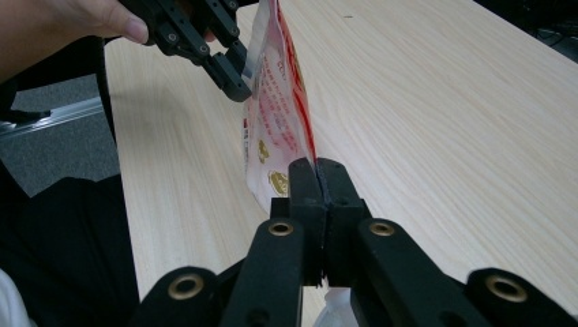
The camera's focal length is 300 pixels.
Is the spot at pixel (51, 47) in excess of 20 inches from the lens? (yes/no)

No

does the spot at pixel (62, 132) exceed 100 inches in distance from the camera
(yes/no)

No

Which one is less deep in the scene, the spot at pixel (202, 33) or the spot at pixel (160, 135)?

The spot at pixel (202, 33)

Please tell me the depth of the spot at pixel (90, 251) as seen from the camera.

13.4 inches

Give me the range from the camera to the spot at pixel (195, 198).

11.8 inches

Could you estimate how far the spot at pixel (48, 229) is from the camera?

13.8 inches

What's the straight distance from the spot at pixel (48, 229) over to the spot at pixel (51, 47)?

8.3 inches

Any idea how far the spot at pixel (62, 132) is from the spot at pixel (202, 33)?

48.3 inches

